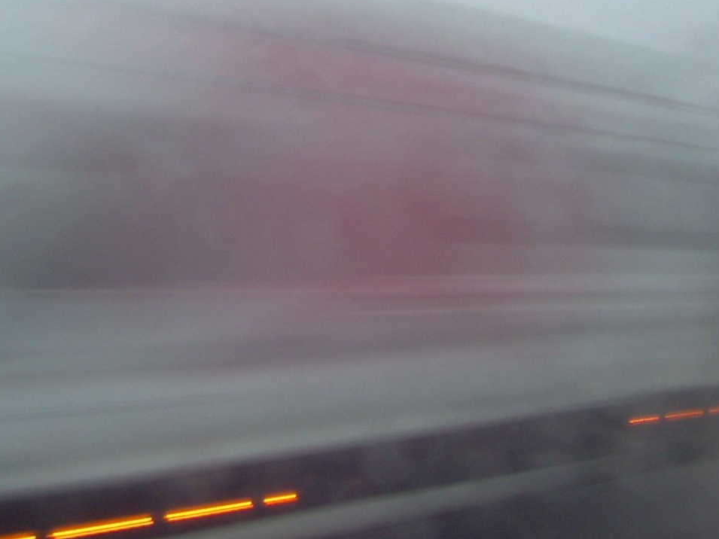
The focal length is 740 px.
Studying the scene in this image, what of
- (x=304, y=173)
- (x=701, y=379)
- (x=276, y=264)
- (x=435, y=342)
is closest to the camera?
(x=276, y=264)

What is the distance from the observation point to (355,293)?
3.13 meters

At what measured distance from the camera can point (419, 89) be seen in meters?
3.29

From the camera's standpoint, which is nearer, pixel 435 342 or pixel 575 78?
pixel 435 342

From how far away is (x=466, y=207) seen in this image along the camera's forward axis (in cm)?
340

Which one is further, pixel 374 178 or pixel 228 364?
pixel 374 178

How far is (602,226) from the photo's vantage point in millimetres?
3856

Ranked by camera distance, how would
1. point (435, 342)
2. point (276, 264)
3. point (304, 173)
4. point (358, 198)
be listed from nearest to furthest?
point (276, 264), point (304, 173), point (435, 342), point (358, 198)

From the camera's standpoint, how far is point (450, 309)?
3.32 meters

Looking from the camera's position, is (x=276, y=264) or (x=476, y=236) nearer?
(x=276, y=264)

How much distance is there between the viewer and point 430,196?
130 inches

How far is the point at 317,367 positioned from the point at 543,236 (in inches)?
54.0

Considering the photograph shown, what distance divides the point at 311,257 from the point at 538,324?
4.17 feet

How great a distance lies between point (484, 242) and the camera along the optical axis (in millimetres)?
3442

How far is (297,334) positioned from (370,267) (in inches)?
25.6

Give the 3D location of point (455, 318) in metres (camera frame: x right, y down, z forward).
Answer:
(0.43, 0.21, 3.32)

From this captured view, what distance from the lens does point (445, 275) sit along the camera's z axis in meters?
3.33

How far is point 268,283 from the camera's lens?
2.57 m

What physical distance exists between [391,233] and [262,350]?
2.70 ft

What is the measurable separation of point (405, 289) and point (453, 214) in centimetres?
42

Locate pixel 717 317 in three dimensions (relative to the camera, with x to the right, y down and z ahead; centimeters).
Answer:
(205, 26, 437)

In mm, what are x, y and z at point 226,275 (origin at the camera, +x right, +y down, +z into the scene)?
(-501, 21, 2782)

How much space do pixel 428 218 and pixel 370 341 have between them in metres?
0.62
